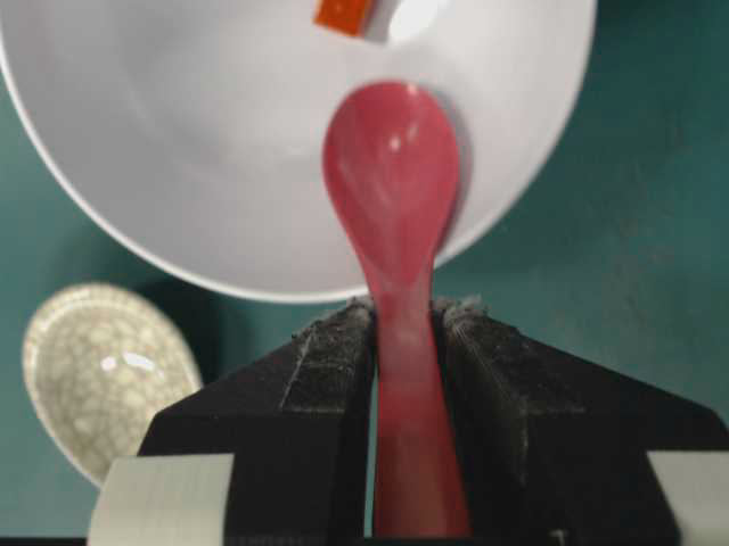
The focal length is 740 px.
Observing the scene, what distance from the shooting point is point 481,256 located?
0.866 ft

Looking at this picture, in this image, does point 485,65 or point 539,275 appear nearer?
point 485,65

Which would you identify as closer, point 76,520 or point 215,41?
point 215,41

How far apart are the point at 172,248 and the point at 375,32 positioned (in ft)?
0.320

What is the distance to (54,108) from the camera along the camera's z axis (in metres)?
0.200

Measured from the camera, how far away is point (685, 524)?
72 millimetres

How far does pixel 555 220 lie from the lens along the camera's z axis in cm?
25.9

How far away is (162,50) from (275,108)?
0.039 meters

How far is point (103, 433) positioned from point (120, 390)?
17mm

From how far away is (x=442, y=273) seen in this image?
26.7 cm

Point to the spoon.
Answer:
(392, 171)

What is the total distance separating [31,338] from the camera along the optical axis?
26.1cm

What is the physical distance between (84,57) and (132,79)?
0.053 feet

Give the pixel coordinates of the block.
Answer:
[346,13]

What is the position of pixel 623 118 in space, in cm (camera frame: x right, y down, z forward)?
(8.9, -5.5, 24.8)

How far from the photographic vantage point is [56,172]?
196 mm

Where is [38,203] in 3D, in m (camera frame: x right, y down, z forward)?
(-0.119, -0.030, 0.274)

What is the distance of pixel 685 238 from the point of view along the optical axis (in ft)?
0.838

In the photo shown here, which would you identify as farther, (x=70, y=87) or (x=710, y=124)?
(x=710, y=124)
